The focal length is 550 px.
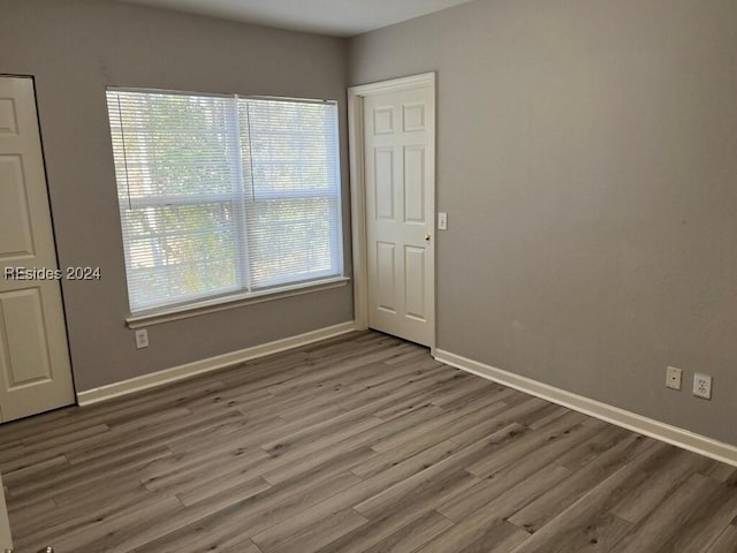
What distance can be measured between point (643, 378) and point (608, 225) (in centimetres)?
85

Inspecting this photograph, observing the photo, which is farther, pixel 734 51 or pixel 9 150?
pixel 9 150

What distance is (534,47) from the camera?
3174 millimetres

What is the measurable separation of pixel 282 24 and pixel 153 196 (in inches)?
60.5

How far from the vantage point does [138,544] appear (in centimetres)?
219

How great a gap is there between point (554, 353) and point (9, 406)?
330 cm

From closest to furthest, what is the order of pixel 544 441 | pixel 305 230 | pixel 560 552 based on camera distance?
pixel 560 552
pixel 544 441
pixel 305 230

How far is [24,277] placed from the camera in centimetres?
321

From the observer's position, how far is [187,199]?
375 centimetres

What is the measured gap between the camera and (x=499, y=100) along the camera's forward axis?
3.42m

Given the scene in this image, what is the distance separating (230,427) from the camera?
3146 millimetres

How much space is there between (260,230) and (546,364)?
2268mm

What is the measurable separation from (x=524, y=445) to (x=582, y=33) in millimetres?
2210

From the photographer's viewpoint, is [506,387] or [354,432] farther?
[506,387]

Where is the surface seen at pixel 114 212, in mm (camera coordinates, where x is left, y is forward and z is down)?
(1603, 3455, -403)

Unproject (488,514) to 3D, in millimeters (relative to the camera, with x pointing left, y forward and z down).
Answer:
(-508, 2311, 1004)

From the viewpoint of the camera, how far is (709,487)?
2.44 m

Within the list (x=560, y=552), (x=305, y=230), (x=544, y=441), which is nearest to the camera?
(x=560, y=552)

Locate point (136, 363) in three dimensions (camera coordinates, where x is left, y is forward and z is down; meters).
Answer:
(1.56, 3.68, 0.58)

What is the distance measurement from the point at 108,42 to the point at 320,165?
5.66ft

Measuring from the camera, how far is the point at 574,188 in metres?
3.10

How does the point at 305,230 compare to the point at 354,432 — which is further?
the point at 305,230

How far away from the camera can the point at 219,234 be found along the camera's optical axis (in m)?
3.96
